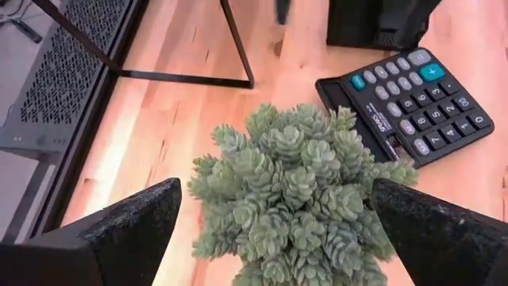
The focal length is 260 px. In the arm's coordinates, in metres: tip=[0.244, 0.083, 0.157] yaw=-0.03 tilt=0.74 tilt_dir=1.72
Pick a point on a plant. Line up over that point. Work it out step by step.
Plant: pixel (282, 191)
Where the gripper would land: (284, 201)
Error right in the picture ≈ 0.000 m
Error up in the picture ≈ 0.005 m
Picture right, in the arm's axes = (cos(yaw), sin(yaw)) = (cos(-0.03), sin(-0.03)) = (1.000, -0.030)
Picture up, in the arm's axes = (-sin(yaw), cos(yaw)) = (0.030, 1.000)
Move = error right × picture right + error up × picture up = 0.000 × (1.000, -0.030) + 0.005 × (0.030, 1.000) = (0.000, 0.005) m
New position = tip + move = (0.244, 0.083) + (0.000, 0.005) = (0.244, 0.088) m
Length of the move = √(0.000² + 0.005²) = 0.005 m
Lined up before the move (within 0.02 m)? 0.005 < 0.02, so yes
